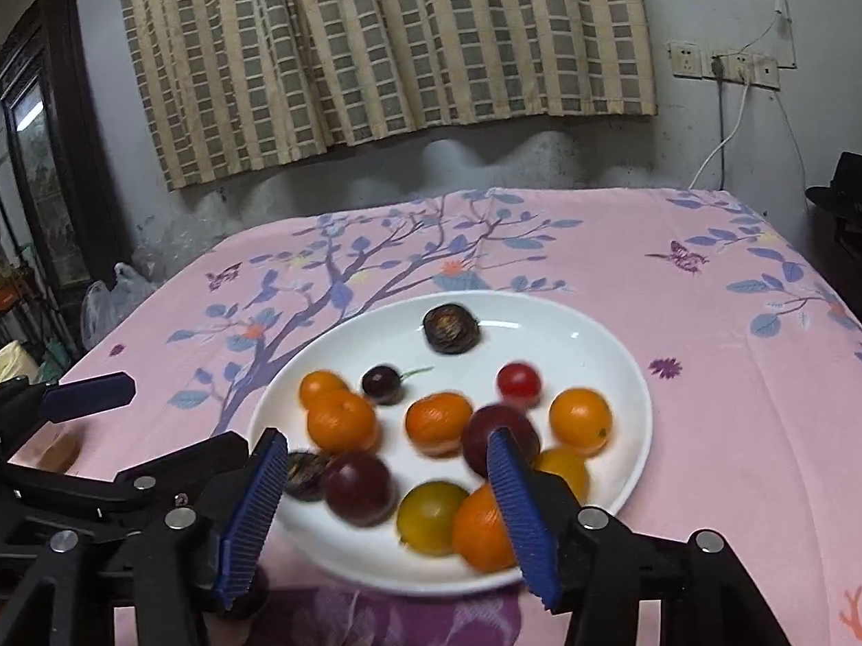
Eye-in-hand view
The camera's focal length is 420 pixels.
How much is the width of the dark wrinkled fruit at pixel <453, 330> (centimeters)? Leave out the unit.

4.2

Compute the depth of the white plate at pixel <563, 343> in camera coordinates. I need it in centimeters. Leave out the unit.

29.5

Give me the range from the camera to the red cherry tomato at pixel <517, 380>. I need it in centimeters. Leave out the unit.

25.2

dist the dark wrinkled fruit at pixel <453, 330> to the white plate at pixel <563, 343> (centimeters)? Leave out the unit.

8.6

